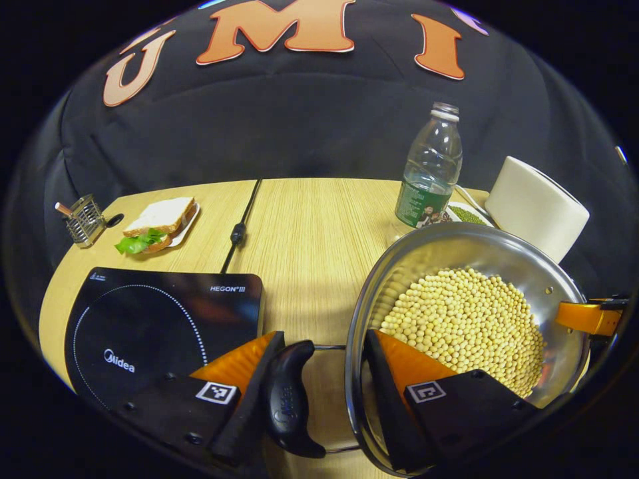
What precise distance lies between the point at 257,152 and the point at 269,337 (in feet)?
1.406

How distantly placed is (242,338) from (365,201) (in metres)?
0.331

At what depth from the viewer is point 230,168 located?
17.59 inches

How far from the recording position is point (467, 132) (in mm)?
358

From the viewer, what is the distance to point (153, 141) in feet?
1.165

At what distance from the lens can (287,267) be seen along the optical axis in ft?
0.843

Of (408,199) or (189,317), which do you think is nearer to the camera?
(189,317)

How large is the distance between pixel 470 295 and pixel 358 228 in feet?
0.640

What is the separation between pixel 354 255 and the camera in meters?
0.277

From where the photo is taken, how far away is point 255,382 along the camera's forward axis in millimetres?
76

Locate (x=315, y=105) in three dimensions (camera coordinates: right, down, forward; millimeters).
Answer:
(-7, -302, 343)

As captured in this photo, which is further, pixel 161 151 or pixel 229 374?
pixel 161 151

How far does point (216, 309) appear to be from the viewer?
6.00 inches

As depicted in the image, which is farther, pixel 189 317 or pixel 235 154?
pixel 235 154

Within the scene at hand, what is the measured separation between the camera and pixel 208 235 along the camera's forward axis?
296mm

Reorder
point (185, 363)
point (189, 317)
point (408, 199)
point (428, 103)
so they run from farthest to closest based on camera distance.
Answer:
point (428, 103)
point (408, 199)
point (189, 317)
point (185, 363)

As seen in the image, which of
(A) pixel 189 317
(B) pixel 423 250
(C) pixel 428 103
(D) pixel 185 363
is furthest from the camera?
(C) pixel 428 103

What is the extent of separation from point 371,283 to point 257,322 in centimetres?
9.4

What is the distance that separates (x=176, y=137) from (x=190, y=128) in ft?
0.158

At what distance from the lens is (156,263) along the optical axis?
0.797 feet

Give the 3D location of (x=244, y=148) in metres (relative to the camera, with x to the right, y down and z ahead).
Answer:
(-0.165, -0.229, 0.411)

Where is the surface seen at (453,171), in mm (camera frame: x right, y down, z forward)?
(146, -84, 188)

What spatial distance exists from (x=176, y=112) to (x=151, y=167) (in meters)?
0.193
